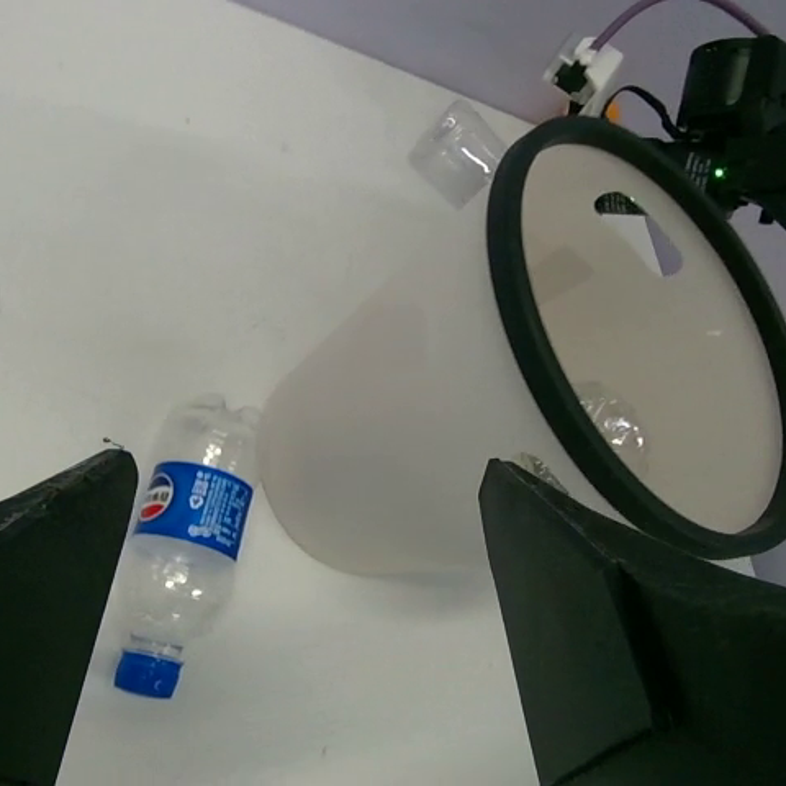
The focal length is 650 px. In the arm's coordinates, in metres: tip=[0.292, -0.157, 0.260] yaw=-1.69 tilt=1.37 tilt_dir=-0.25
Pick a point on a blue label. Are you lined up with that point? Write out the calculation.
Blue label: at (194, 503)
Spot straight below the gripper: (74, 599)
Offset right in the picture ≈ 0.039 m
Offset up in the picture ≈ 0.044 m
Picture right, in the arm's axes = (cos(yaw), sin(yaw)) = (cos(-1.69), sin(-1.69)) = (-0.119, -0.993)
Picture up, in the arm's axes = (-sin(yaw), cos(yaw)) = (0.993, -0.119)
Move = offset right × picture right + offset up × picture up = 0.039 × (-0.119, -0.993) + 0.044 × (0.993, -0.119) = (0.039, -0.044) m
New position = tip + move = (0.292, -0.157) + (0.039, -0.044) = (0.331, -0.201) m
Distance to move = √(0.039² + (-0.044)²) = 0.059 m
Lined up (within 0.02 m)? 0.059 ≥ 0.02, so no
